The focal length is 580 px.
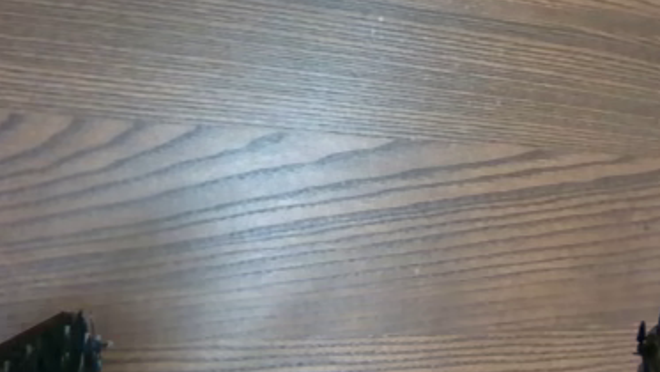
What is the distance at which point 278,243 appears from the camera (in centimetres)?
34.1

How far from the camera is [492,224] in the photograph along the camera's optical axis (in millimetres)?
374

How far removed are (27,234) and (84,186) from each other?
1.40 inches

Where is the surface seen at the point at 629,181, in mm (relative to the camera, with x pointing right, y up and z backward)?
(218, 3, -402)

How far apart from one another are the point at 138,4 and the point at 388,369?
259mm

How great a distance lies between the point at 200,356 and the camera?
0.327 m

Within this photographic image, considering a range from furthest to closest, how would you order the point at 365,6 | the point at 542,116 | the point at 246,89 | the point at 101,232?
the point at 542,116 > the point at 365,6 > the point at 246,89 > the point at 101,232

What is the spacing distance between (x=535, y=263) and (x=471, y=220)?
5.5 centimetres

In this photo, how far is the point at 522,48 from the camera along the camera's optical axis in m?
0.391

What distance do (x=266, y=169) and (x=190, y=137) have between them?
0.047 m

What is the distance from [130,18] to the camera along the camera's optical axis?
0.332 meters

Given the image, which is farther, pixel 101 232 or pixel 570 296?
pixel 570 296

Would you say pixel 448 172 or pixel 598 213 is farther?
pixel 598 213

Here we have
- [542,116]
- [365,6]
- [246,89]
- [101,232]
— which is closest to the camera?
[101,232]

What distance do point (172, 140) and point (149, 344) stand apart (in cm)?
11.1

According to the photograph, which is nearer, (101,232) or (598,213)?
(101,232)

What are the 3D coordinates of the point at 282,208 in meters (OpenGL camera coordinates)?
(-0.027, -0.012, -0.343)

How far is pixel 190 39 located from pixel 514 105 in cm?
21.6

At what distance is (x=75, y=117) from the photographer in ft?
1.054

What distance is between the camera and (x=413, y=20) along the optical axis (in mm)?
373

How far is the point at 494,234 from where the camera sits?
14.72 inches

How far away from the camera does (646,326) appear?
0.395m

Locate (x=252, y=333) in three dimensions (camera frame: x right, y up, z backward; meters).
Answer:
(-0.043, -0.082, -0.334)
